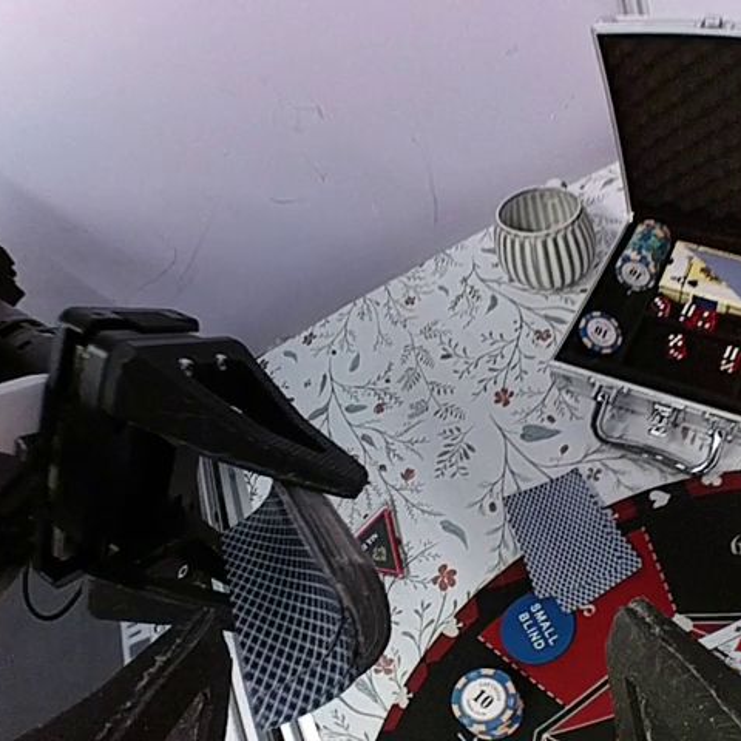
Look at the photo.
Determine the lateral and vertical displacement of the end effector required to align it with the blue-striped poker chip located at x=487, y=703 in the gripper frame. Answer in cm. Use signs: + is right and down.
4.4, 20.9
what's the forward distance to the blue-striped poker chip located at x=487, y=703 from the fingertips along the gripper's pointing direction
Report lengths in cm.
9.5
